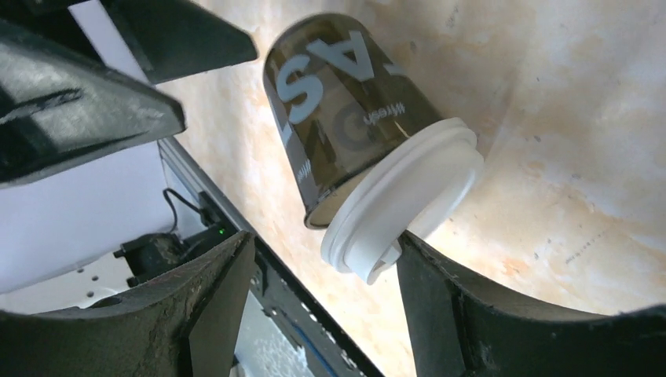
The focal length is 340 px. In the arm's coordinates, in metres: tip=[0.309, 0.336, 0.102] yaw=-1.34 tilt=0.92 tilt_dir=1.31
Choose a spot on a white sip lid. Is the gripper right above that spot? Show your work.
White sip lid: at (415, 186)
Spot straight below the gripper: (436, 181)
Offset right in the image ≈ 0.030 m (as if seen from straight overhead; perspective puts the point's pixel left of the landing spot)
Offset up in the image ≈ 0.031 m
Image right, in the arm's axes = (cos(yaw), sin(yaw)) = (cos(-1.34), sin(-1.34)) = (0.229, -0.973)
Image up, in the arm's axes = (-sin(yaw), cos(yaw)) = (0.973, 0.229)
Move = offset right × image right + offset up × image up = 0.030 × (0.229, -0.973) + 0.031 × (0.973, 0.229) = (0.037, -0.022) m
Goal = tip + move = (0.309, 0.336) + (0.037, -0.022) = (0.346, 0.314) m
Length of the move = √(0.037² + (-0.022)²) = 0.043 m
Lined up (within 0.02 m)? 0.043 ≥ 0.02, so no
